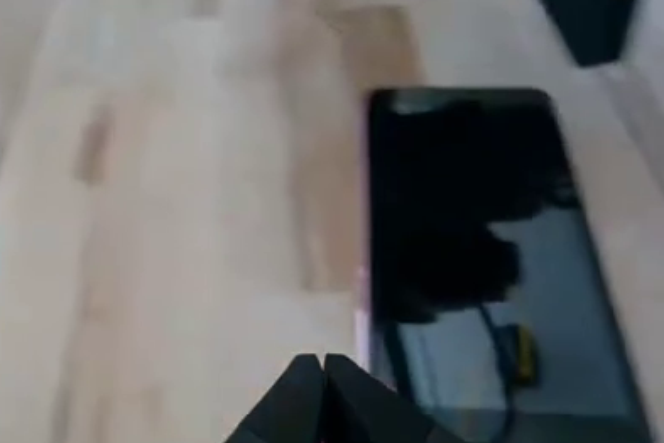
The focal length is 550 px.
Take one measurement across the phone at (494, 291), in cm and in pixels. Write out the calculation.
Physical size ≈ 7.9 cm
Edge pixels: (360, 332), (596, 261)
Size in the image = √((596 - 360)² + (332 - 261)²) = 246 px
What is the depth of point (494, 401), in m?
0.150
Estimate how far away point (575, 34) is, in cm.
17.8
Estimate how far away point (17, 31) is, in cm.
27.3
